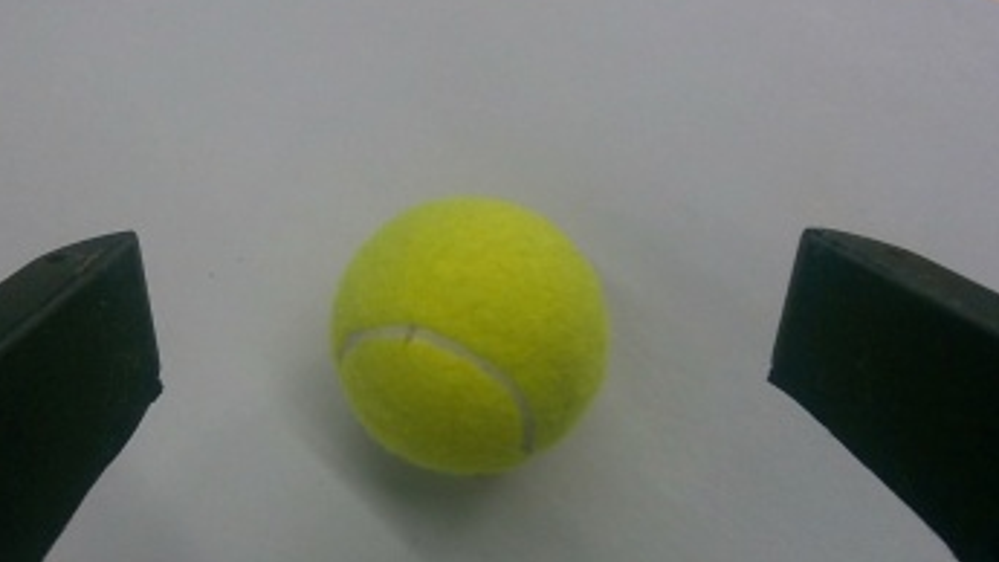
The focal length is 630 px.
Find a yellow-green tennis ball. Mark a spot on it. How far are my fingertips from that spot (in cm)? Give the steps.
Where the fingertips would meet: pixel (468, 299), depth ≈ 11.2 cm
Yellow-green tennis ball: pixel (467, 328), depth ≈ 12.4 cm
Forward = object depth − fingertip depth = 12.4 − 11.2 = 1.2 cm
Right of the fingertips ≈ 0.1 cm
Down from the fingertips ≈ 0.6 cm
Straight-line distance = √(forward² + right² + down²) = √(1.2² + 0.1² + 0.6²) = 1.3 cm
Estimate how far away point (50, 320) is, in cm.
6.8
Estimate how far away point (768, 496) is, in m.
0.168
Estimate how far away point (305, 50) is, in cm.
25.7
